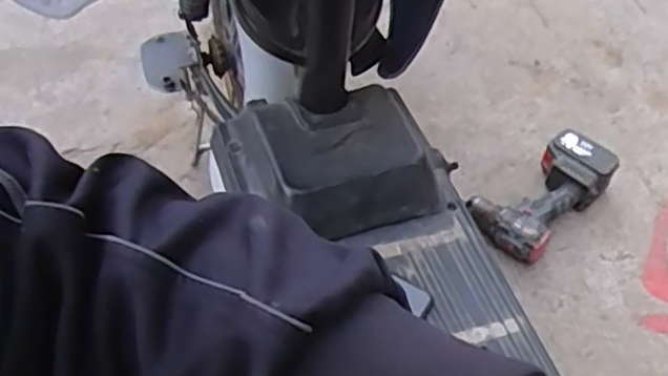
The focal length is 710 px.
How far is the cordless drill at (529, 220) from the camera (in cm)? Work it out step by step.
Endpoints: (494, 245), (597, 142)
Physical size ≈ 23.9 cm
Size in the image = sqrt((597 - 494)^2 + (245 - 142)^2) = 146 px
Depth = focal length * physical size / size in the image = 710 * 23.9 / 146 = 116.2 cm
